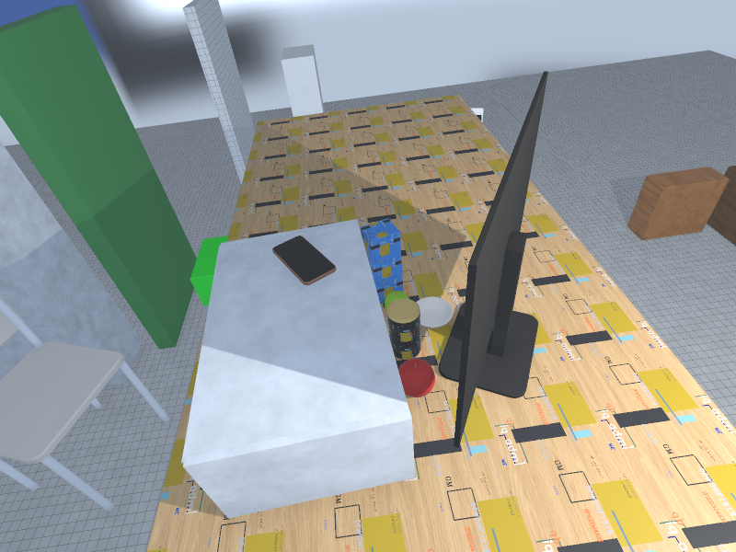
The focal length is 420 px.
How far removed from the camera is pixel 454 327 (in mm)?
909

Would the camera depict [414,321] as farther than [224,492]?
Yes

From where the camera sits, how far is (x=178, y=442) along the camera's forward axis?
2.558 feet

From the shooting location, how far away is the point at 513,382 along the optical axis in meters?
0.80

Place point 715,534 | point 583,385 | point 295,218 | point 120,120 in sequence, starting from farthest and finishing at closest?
1. point 120,120
2. point 295,218
3. point 583,385
4. point 715,534

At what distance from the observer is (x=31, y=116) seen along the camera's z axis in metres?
1.42

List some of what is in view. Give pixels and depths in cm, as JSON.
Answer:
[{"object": "phone", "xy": [304, 259], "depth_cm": 84.0}, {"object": "can", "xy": [404, 327], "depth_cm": 80.1}, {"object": "box", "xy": [384, 256], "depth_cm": 91.2}, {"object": "bowl", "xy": [434, 312], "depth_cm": 95.8}]

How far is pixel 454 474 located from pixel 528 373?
248mm

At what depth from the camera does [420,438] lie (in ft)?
2.43

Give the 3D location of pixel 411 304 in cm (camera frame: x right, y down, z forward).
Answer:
(8.6, 5.7, 81.9)

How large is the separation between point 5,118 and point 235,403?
1488 mm

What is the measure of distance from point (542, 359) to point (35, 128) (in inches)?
69.02

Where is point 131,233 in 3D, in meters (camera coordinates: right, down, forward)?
(-1.107, -0.200, 1.942)

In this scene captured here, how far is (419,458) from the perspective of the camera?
2.342 feet

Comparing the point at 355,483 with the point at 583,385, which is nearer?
the point at 355,483

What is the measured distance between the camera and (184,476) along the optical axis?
73.1cm

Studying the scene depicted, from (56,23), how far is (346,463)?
2.00 m

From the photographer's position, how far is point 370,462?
628 millimetres
